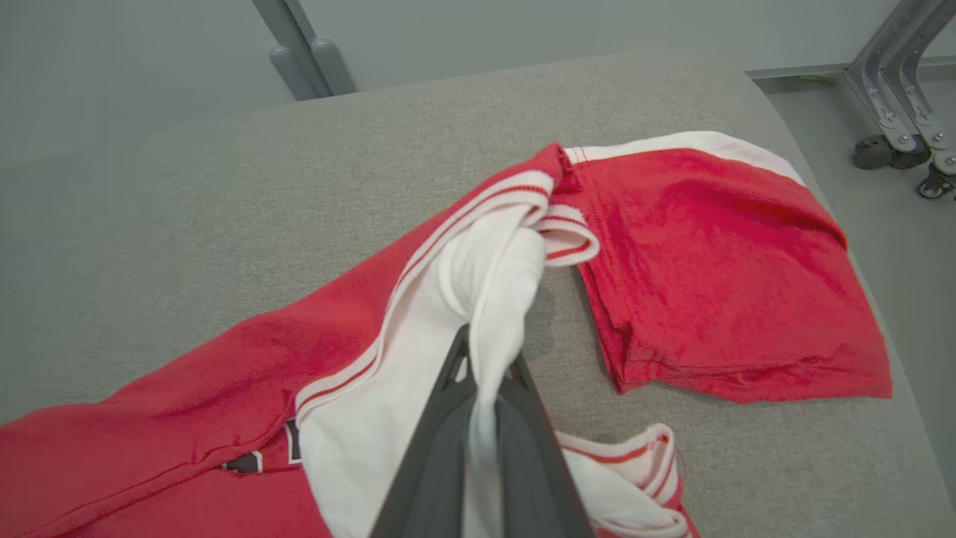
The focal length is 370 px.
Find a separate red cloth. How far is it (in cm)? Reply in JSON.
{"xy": [732, 311], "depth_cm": 18.8}
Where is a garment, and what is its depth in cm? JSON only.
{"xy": [117, 473], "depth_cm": 19.9}
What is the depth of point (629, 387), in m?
0.205
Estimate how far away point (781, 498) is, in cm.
18.9
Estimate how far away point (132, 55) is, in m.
0.585
